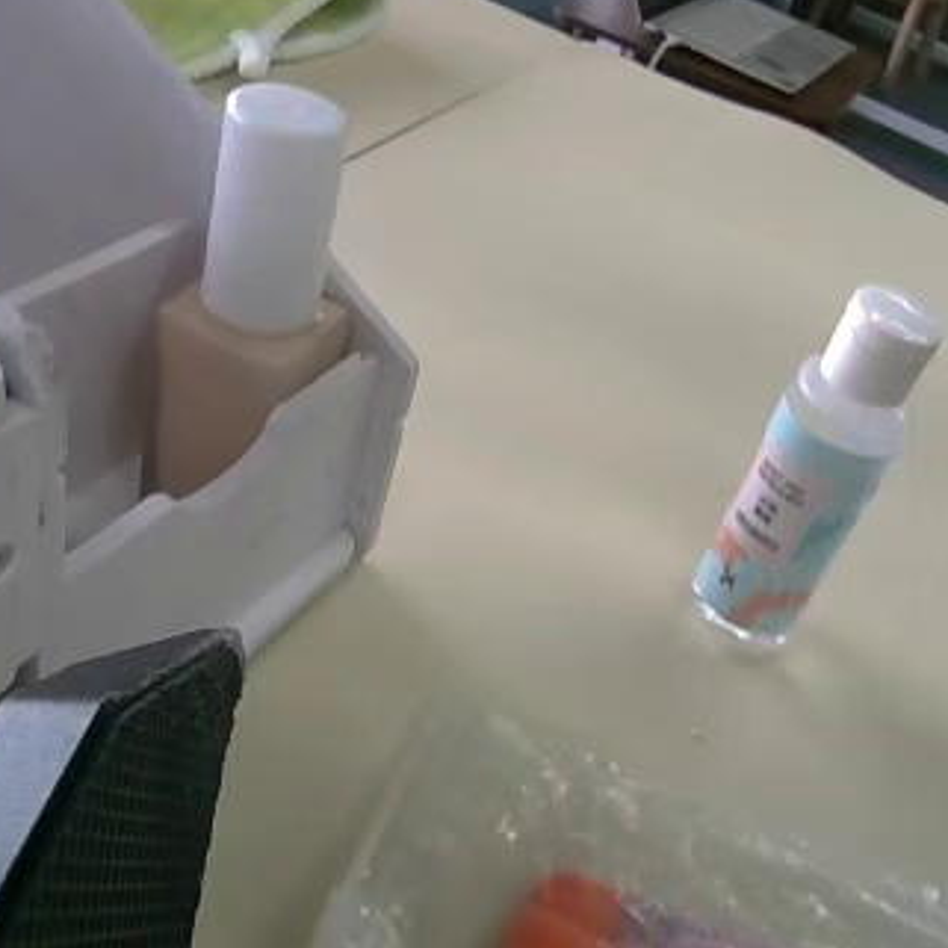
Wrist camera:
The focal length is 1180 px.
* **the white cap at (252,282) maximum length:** 2 inches
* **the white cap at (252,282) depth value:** 9 inches
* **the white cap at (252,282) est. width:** 1 inch
